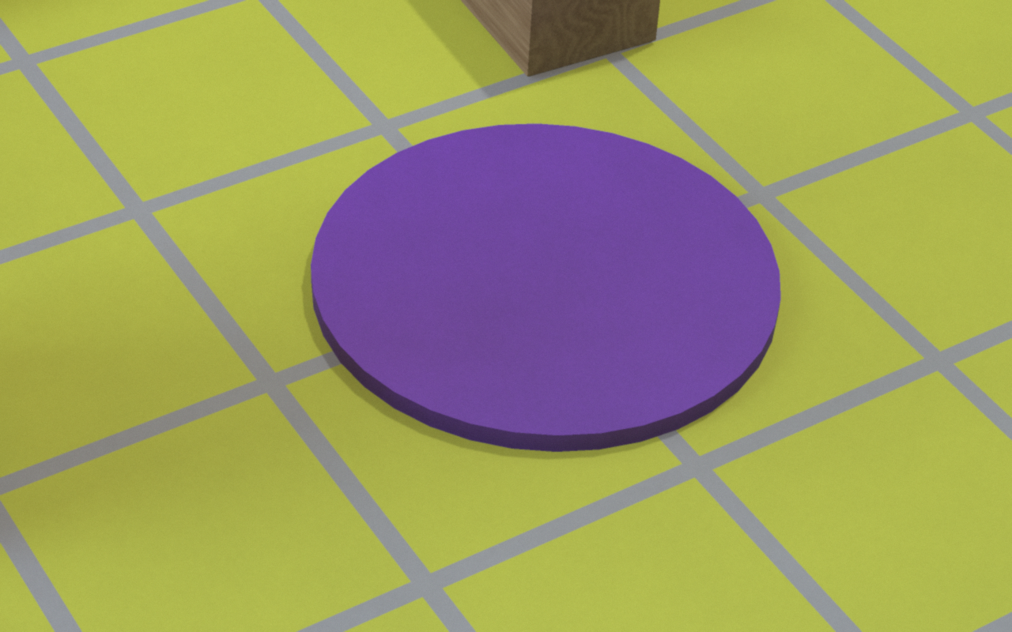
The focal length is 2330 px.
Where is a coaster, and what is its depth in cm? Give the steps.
Position in the image: (545, 287)
Edge pixels: (311, 270), (779, 304)
Apparent span = sqrt((779 - 311)^2 + (304 - 270)^2) = 469 px
Real span ≈ 8.4 cm
Depth = focal length * real span / apparent span = 2330 * 8.4 / 469 = 41.7 cm
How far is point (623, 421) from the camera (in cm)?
39.5
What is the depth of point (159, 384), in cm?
40.3
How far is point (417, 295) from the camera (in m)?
0.416
